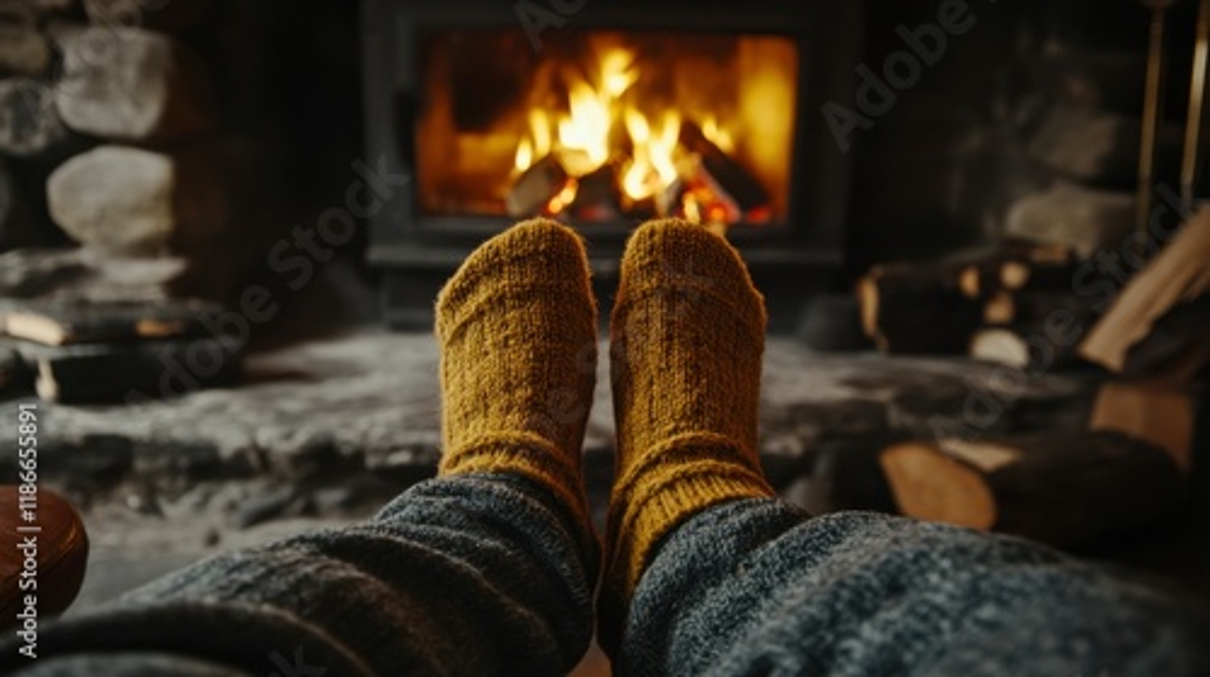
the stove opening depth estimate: 1.78 m.
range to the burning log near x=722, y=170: 1.76 m.
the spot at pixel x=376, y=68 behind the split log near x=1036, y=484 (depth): 0.34 m.
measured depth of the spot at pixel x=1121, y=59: 1.73 m.
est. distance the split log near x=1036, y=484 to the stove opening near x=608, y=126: 0.66 m.
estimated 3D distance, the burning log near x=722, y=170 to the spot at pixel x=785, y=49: 0.15 m.
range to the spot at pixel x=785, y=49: 1.73 m.
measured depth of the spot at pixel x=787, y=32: 1.70 m.
